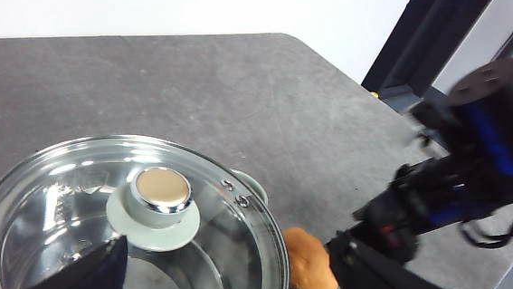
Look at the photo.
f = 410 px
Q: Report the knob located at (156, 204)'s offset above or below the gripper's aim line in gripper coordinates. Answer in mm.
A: 55 millimeters down
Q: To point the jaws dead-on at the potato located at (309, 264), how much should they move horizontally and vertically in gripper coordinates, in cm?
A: 9.3 centimeters to the right, 20.7 centimeters down
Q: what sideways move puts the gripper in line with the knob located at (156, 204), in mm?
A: 51 millimeters to the left
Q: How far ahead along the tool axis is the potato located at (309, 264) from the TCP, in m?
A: ~0.295 meters
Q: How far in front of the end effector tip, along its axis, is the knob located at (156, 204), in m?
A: ~0.142 meters
